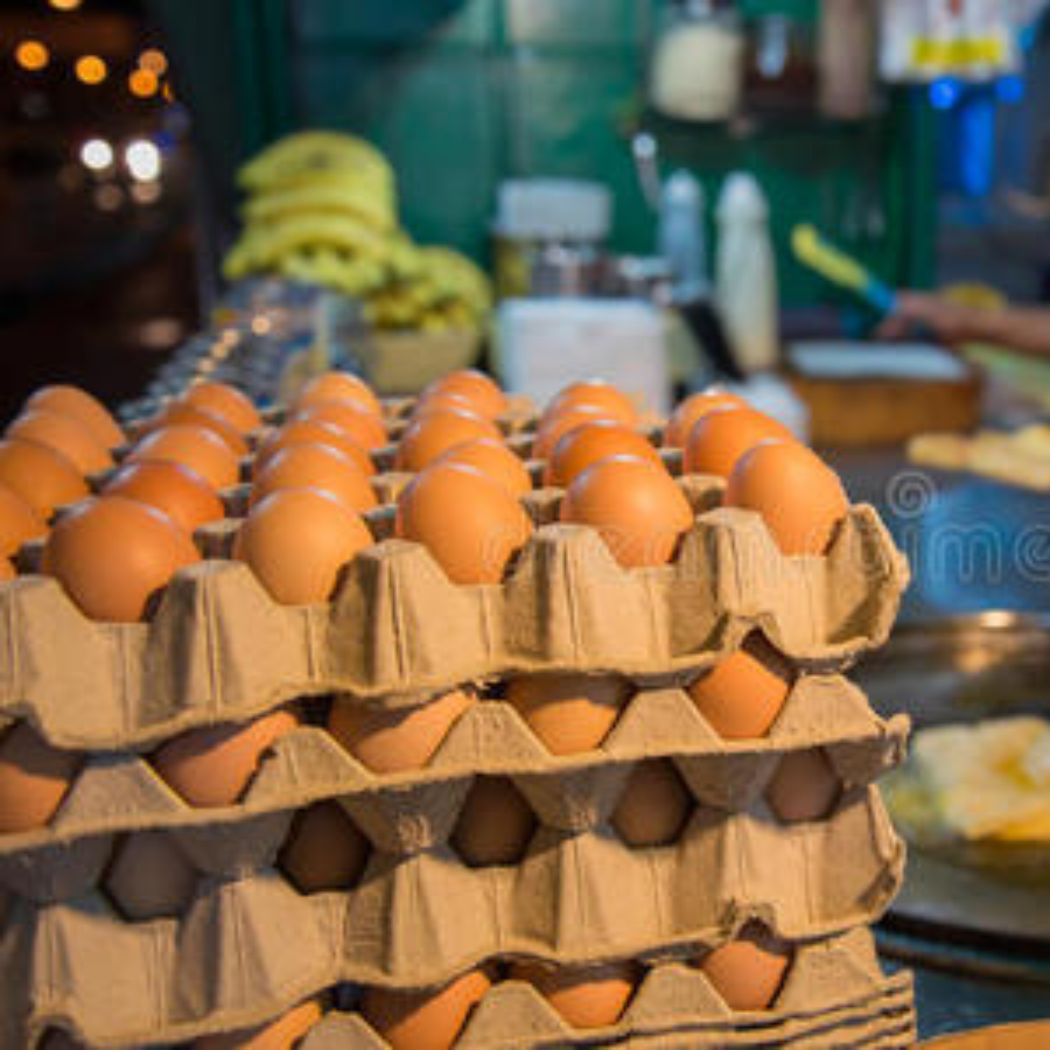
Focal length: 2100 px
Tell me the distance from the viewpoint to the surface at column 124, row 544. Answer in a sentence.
The surface at column 124, row 544 lies at roughly 0.81 m from the camera.
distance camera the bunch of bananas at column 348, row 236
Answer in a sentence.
The bunch of bananas at column 348, row 236 is at a depth of 2.09 m.
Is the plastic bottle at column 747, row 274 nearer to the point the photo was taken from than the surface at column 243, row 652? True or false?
false
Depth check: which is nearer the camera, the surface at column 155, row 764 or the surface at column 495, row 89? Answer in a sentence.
Looking at the surface at column 155, row 764 and the surface at column 495, row 89, what sits nearer the lens is the surface at column 155, row 764.
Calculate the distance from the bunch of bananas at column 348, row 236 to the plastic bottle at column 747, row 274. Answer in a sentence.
As the crow flies, the bunch of bananas at column 348, row 236 to the plastic bottle at column 747, row 274 is 0.43 m.
